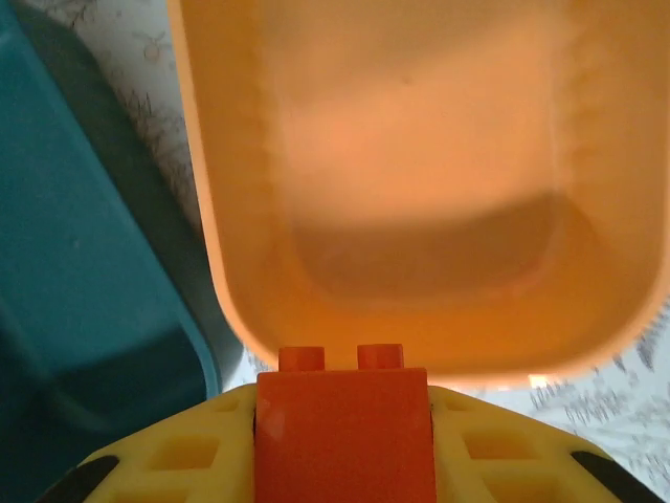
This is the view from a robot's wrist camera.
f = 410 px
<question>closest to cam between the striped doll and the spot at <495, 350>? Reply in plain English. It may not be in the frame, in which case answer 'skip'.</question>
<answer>skip</answer>
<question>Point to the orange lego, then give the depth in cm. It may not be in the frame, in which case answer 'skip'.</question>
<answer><342, 435>, 6.6 centimetres</answer>
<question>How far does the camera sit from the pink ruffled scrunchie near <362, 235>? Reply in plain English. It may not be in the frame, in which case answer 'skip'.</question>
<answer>skip</answer>
